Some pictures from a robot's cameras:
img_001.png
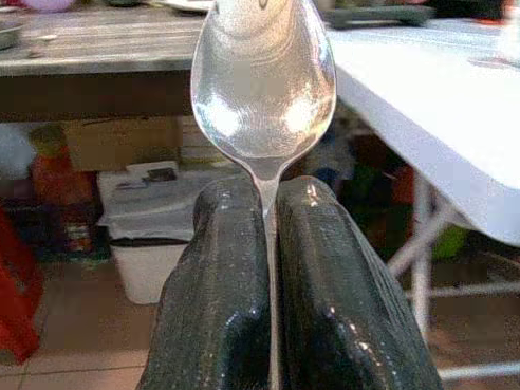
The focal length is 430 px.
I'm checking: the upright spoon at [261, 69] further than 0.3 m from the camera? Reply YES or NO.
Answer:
NO.
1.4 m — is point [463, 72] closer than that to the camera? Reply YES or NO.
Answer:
YES.
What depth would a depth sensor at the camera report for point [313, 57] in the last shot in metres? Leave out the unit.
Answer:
0.117
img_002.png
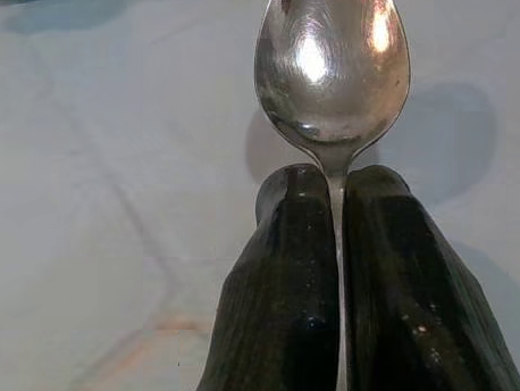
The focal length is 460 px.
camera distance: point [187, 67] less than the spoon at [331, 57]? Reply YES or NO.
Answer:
NO.
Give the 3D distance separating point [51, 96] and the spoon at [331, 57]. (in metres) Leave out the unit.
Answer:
0.114
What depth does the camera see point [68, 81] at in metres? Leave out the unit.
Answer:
0.181
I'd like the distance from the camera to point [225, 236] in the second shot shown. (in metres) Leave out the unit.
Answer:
0.125
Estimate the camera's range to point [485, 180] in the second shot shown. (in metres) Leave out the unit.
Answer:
0.129
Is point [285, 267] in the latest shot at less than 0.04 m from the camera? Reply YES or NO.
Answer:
NO.
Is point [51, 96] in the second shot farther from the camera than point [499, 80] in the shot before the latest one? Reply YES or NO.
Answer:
NO.
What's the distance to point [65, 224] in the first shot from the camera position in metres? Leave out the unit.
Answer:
1.261
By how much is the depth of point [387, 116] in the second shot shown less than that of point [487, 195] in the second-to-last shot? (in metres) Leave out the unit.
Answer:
0.208
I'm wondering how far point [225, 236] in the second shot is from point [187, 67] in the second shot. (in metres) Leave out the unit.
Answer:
0.083
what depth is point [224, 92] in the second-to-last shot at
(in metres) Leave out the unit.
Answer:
0.113
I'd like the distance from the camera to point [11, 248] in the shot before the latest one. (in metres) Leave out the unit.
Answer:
1.031
